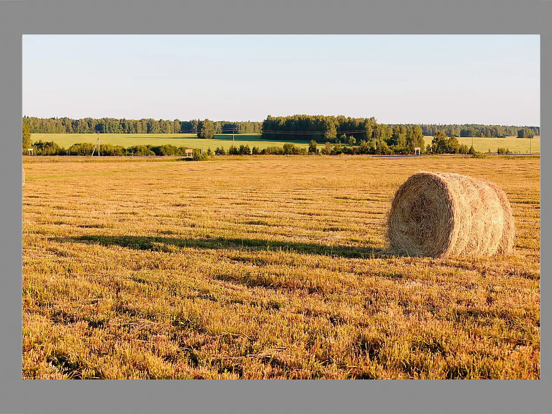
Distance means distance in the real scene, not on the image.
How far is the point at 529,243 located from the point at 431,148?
7074 cm

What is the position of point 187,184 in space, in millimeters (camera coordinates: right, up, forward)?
(-4974, 1253, 28272)

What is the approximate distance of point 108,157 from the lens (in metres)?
60.3

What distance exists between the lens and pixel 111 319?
6146 millimetres

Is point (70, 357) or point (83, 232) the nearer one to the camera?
point (70, 357)

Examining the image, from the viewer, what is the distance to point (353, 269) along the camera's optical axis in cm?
856

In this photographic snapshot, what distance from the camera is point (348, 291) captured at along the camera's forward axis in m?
7.26

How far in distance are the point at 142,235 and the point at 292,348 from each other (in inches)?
289

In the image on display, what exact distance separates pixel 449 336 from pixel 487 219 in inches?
179

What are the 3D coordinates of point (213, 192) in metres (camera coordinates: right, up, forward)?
(-2.91, 0.69, 23.38)

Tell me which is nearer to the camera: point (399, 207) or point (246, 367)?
point (246, 367)

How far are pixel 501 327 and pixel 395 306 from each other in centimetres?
131

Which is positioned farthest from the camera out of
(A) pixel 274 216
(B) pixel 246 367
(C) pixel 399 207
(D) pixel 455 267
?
(A) pixel 274 216

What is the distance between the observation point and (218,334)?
567cm

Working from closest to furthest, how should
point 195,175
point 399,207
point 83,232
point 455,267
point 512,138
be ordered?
point 455,267 → point 399,207 → point 83,232 → point 195,175 → point 512,138

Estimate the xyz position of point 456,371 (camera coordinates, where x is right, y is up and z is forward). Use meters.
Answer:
(1.74, -1.58, 4.79)

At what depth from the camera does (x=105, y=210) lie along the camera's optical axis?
16.6 meters

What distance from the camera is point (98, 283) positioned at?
304 inches

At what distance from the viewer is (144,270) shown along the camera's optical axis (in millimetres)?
8438

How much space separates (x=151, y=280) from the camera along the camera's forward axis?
25.5 feet

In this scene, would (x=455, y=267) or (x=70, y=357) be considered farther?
(x=455, y=267)

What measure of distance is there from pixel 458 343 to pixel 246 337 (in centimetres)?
228

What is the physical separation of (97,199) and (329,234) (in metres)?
12.1
